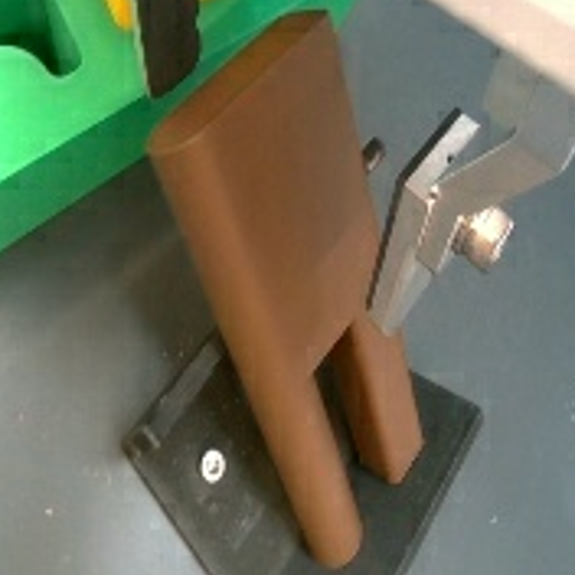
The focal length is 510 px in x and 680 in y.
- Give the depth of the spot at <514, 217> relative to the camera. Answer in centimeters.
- Roughly 32.6 cm.
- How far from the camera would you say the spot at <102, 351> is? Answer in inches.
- About 8.4 in.
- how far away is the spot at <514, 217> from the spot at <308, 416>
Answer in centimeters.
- They're about 21.0 cm apart.
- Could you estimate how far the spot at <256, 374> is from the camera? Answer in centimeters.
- Depth: 16.4 cm.
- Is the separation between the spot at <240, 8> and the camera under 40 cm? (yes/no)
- yes
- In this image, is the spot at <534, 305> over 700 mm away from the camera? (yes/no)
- no
